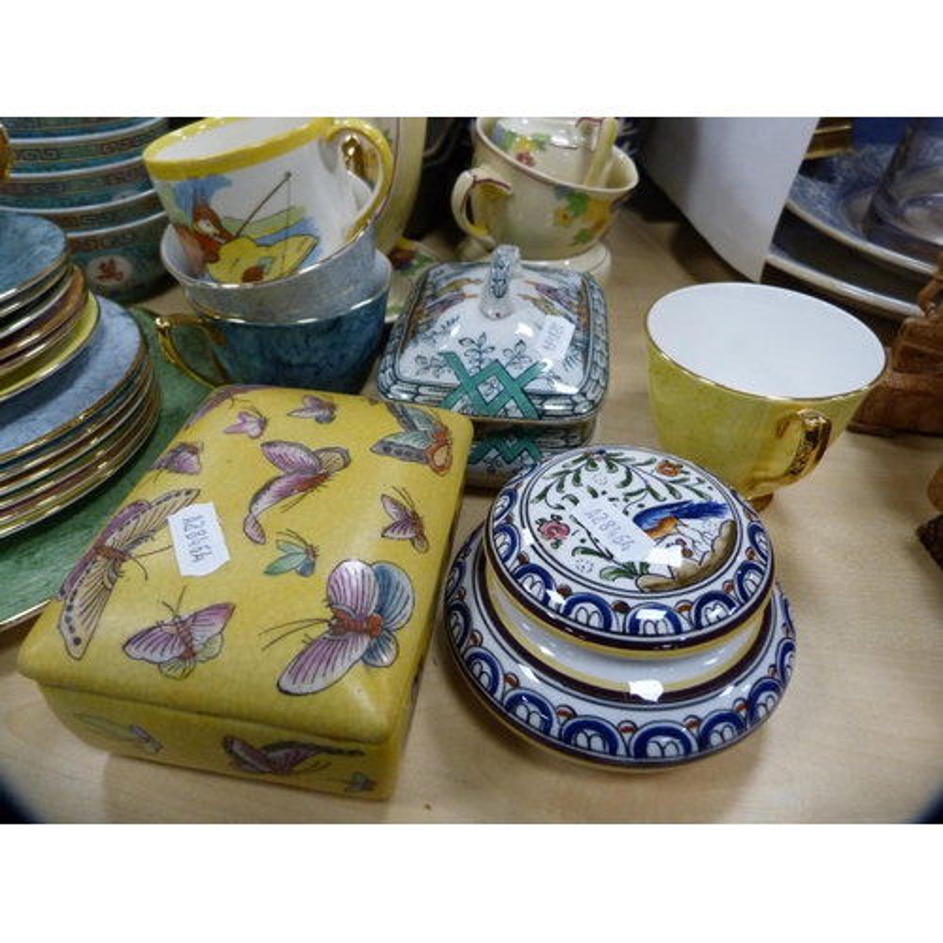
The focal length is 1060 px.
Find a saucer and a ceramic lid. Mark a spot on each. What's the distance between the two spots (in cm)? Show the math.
Saucer: at (608, 708), depth ≈ 34.6 cm
Ceramic lid: at (628, 551), depth ≈ 35.4 cm
Difference across the image ≈ 5.1 cm
Depth difference = 35.4 - 34.6 = 0.8 cm
Straight-line distance = √(difference across the image² + depth difference²) = √(5.1² + 0.8²) = 5.2 cm
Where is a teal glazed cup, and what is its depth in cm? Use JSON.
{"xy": [287, 344], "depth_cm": 46.3}
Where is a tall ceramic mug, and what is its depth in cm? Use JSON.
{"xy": [263, 193], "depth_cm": 42.6}
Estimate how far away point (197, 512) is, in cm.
37.2
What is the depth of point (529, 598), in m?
0.35
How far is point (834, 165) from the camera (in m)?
0.61
